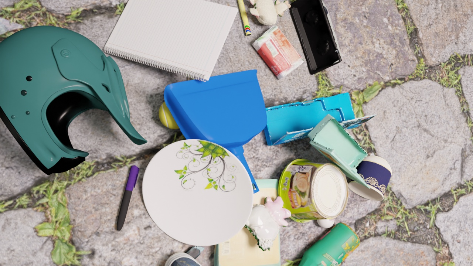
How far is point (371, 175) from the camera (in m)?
0.80
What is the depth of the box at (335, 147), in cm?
73.7
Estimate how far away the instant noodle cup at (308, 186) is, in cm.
75.4
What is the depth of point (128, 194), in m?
0.69
